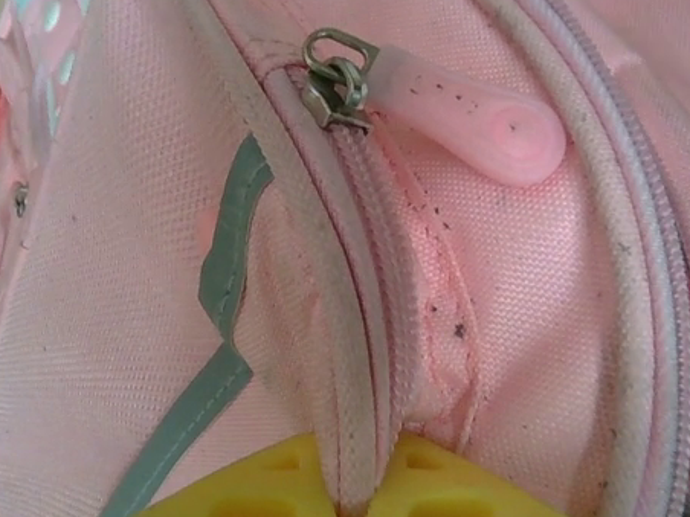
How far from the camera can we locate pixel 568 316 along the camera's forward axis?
0.282 ft

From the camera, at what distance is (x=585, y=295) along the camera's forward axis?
85mm

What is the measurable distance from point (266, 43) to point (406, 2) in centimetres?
3.4

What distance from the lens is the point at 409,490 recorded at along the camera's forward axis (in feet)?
0.243

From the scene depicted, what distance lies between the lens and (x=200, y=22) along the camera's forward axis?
0.311 ft

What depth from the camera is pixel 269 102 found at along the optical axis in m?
0.085

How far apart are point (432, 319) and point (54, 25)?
0.777 ft

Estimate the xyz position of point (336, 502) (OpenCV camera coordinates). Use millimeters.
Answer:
(-1, 29, 71)

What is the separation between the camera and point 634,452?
0.261 feet

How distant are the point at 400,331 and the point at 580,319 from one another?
0.087 feet

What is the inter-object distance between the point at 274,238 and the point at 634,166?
52 millimetres

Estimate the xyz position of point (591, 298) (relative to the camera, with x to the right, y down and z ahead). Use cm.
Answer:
(3.5, 0.6, 8.5)

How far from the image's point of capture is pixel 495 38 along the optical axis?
0.098 metres

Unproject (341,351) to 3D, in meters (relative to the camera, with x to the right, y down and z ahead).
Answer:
(0.000, 0.011, 0.072)

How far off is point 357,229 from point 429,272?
0.018m

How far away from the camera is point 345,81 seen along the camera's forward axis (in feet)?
0.289

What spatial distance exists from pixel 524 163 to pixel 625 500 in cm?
4.8

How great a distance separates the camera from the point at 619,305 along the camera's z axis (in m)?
0.083
